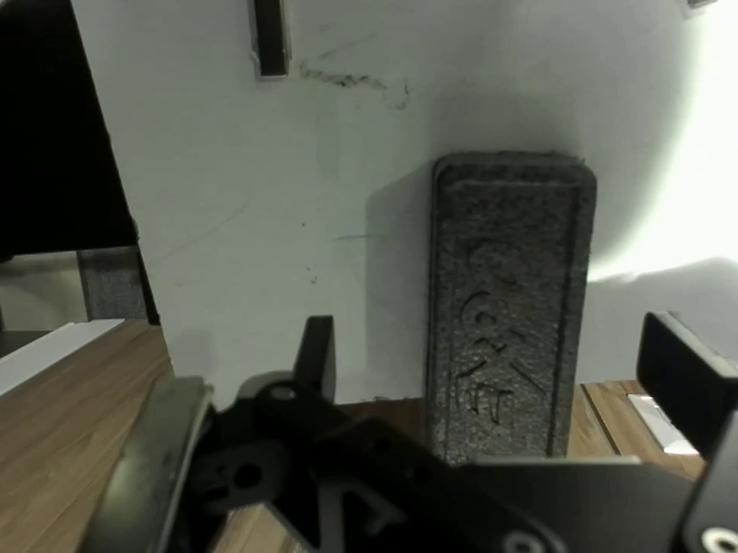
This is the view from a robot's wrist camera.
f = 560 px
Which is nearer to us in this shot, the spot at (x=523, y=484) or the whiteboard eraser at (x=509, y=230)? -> spot at (x=523, y=484)
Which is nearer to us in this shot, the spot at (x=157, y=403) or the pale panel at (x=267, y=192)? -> spot at (x=157, y=403)
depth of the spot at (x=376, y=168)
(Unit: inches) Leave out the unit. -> 8.2
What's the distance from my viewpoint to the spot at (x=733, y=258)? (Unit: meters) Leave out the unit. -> 0.198
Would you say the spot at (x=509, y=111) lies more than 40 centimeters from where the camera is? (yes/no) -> No.
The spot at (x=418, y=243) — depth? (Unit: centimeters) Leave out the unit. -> 21.3
